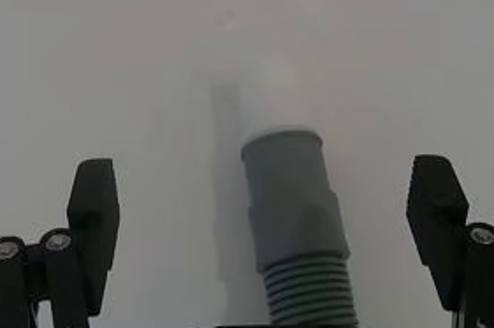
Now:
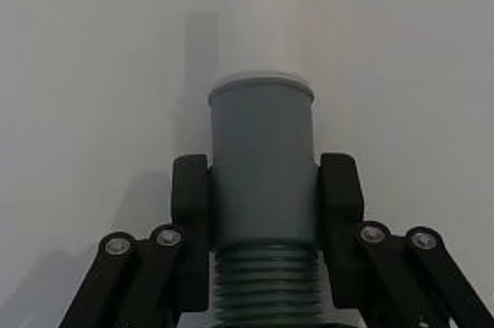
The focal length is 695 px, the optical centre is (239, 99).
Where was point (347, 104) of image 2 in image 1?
[336, 153]
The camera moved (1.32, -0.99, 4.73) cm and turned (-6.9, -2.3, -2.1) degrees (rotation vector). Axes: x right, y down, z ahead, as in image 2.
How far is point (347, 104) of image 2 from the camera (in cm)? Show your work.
In image 1: (336, 153)
Lens distortion: small
Without the rotation = (336, 153) rotated by (6.9, 2.3, 2.1) degrees = (364, 73)
Shift in y = 73 − 104 = -31 px
Pixels from centre = 73 − 99 = -26 px
Depth = (focal length × move down − pixels from centre × move ahead) ÷ shift = (695 × (-0.99) − (-26) × 4.73) ÷ (-31) = (-688.05 − (-122.98)) ÷ (-31) = -565.07 ÷ (-31) = 18.2 cm
